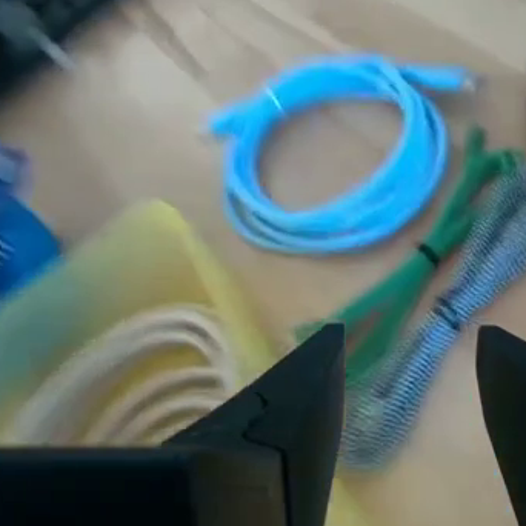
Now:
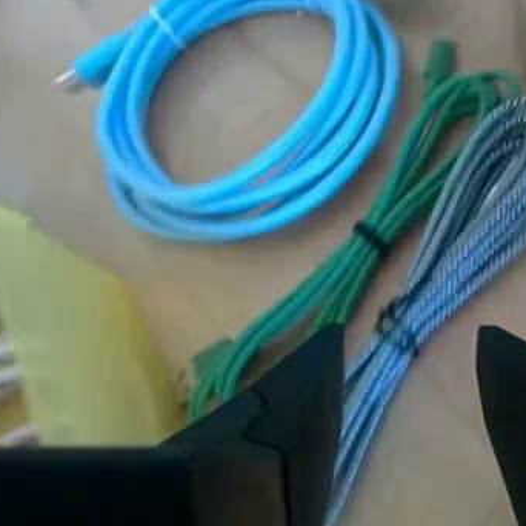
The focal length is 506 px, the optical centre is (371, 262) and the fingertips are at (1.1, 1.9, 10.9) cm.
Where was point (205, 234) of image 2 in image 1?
[305, 247]
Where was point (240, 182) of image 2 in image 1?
[336, 212]
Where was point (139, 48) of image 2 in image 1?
[258, 116]
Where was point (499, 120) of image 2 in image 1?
[515, 181]
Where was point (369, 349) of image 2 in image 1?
[427, 323]
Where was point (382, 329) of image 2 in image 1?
[437, 312]
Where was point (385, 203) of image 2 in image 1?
[438, 231]
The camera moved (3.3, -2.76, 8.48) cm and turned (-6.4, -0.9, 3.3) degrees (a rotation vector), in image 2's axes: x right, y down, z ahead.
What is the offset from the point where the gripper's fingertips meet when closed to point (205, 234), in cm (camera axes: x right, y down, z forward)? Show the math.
Match in image 1: (305, 247)
Lens distortion: small
With the camera's turn undone = (305, 247) rotated by (6.4, 0.9, -3.3) degrees = (310, 194)
Shift in x = 310 − 205 = 105 px
Pixels from centre = 310 − 371 = -61 px
Depth = (focal length × move right − pixels from centre × move ahead) ÷ shift = (506 × 3.3 − (-61) × 8.48) ÷ 105 = (1669.8 − (-517.28)) ÷ 105 = 2187.08 ÷ 105 = 20.8 cm
Right of the camera = (x − centre x) × depth ÷ focal length = (205 − 371) × 20.8 ÷ 506 = -6.8 cm
Down from the camera = (y − centre y) × depth ÷ focal length = (234 − 262) × 20.8 ÷ 506 = -1.2 cm
From the fingertips = (right, down, depth) − fingertips = (-6.8, -1.2, 20.8) − (1.1, 1.9, 10.9) = (-7.9, -3.1, 9.9) cm
Would the fingertips close on that exact spot? no
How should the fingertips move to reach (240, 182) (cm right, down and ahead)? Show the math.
Match in image 1: (336, 212)
Lens distortion: small
With the camera's turn undone = (336, 212) rotated by (6.4, 0.9, -3.3) degrees = (339, 156)
Shift in x = 339 − 240 = 99 px
Pixels from centre = 339 − 371 = -32 px
Depth = (focal length × move right − pixels from centre × move ahead) ÷ shift = (506 × 3.3 − (-32) × 8.48) ÷ 99 = (1669.8 − (-271.36)) ÷ 99 = 1941.16 ÷ 99 = 19.6 cm
Right of the camera = (x − centre x) × depth ÷ focal length = (240 − 371) × 19.6 ÷ 506 = -5.1 cm
Down from the camera = (y − centre y) × depth ÷ focal length = (182 − 262) × 19.6 ÷ 506 = -3.1 cm
From the fingertips = (right, down, depth) − fingertips = (-5.1, -3.1, 19.6) − (1.1, 1.9, 10.9) = (-6.2, -5.0, 8.7) cm
Would the fingertips close on that exact spot? no
